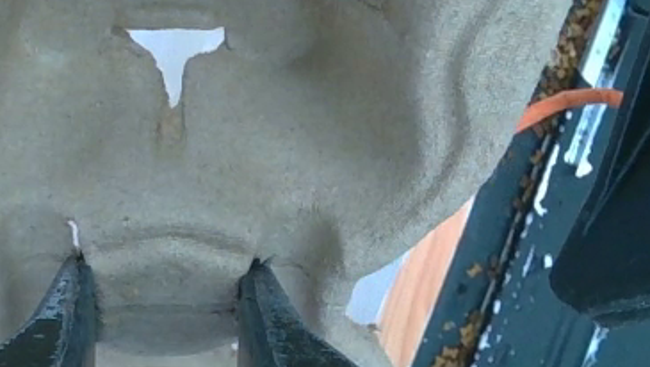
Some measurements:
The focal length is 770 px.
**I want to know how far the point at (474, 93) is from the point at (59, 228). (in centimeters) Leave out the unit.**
7.1

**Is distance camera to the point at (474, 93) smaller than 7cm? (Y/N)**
N.

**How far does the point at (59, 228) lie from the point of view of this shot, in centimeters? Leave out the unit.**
12.9

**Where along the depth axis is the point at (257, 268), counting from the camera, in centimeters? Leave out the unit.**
13.3

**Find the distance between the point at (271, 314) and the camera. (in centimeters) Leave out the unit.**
11.0

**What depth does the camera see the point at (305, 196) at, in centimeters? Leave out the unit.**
13.7

